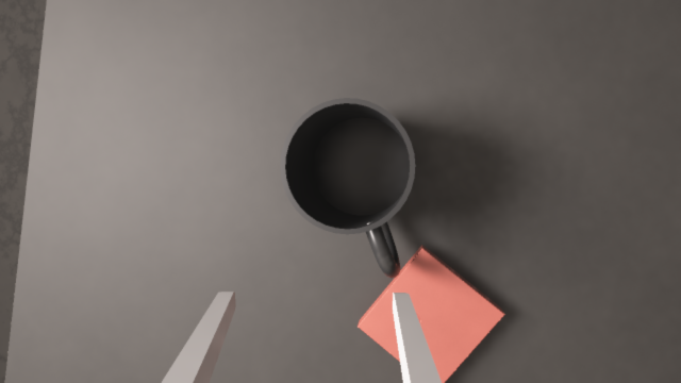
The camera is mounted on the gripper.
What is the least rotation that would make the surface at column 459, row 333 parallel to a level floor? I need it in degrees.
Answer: 0 deg.
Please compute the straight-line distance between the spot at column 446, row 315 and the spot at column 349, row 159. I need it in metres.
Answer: 0.131 m.
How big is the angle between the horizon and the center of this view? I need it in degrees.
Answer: 81 deg.
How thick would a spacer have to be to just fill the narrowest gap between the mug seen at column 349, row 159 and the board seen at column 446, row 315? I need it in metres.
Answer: 0.015 m.
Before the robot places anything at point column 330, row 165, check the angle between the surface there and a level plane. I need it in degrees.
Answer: 0 deg.
